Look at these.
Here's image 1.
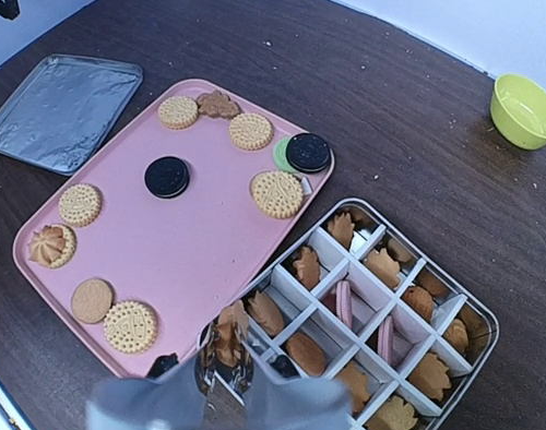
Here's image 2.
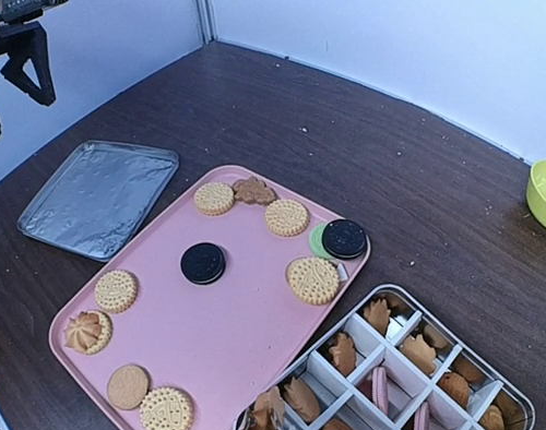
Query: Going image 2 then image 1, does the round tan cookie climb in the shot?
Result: yes
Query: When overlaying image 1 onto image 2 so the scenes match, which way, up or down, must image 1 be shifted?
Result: down
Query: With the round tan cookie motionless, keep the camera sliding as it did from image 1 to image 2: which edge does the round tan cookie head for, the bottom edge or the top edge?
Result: the bottom edge
